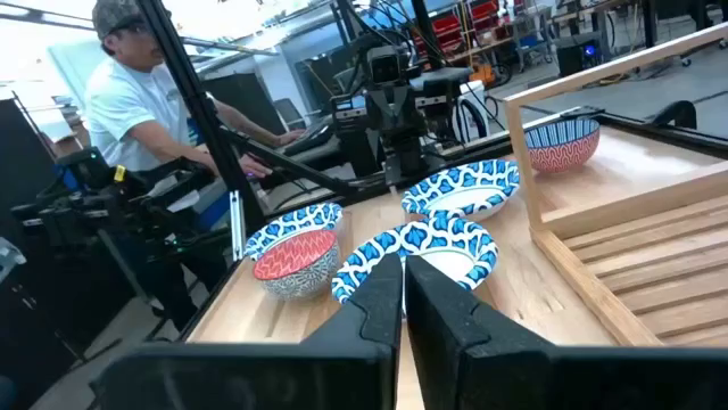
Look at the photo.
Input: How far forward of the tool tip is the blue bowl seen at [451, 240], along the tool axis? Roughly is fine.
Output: around 32 cm
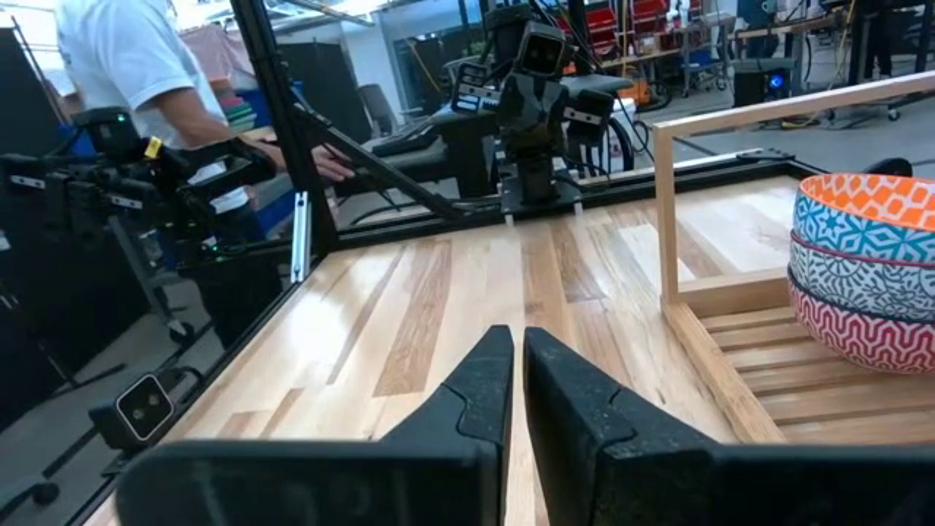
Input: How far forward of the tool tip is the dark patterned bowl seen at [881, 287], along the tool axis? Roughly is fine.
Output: around 16 cm
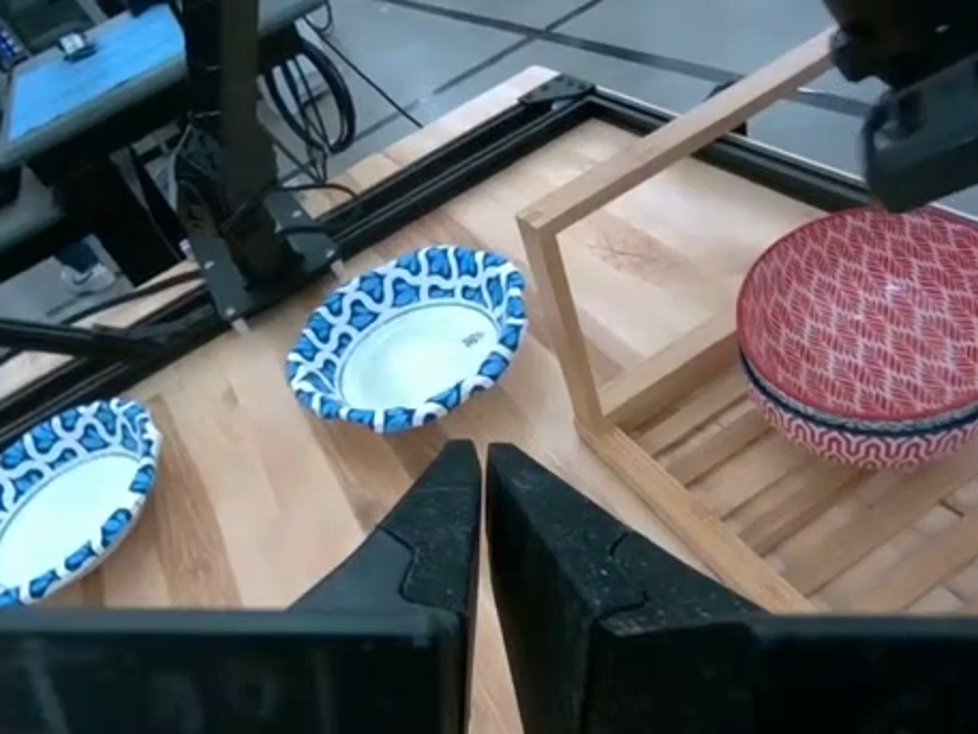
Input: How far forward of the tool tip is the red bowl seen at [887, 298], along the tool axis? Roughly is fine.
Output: around 22 cm
